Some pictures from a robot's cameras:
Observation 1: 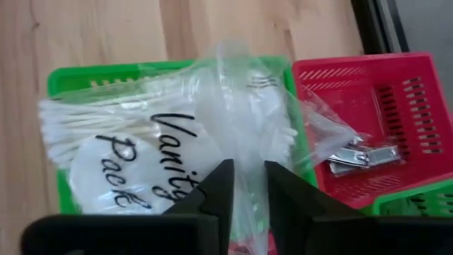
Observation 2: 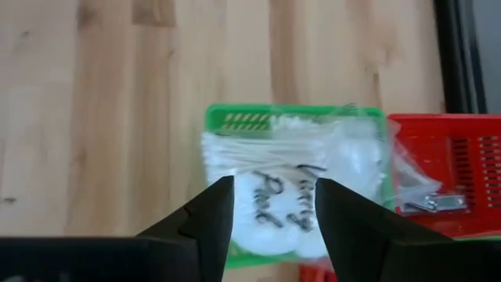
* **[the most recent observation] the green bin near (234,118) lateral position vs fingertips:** left 2.3 cm
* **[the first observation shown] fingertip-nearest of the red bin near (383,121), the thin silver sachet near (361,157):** the thin silver sachet
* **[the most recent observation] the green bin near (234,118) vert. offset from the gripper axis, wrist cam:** up 0.5 cm
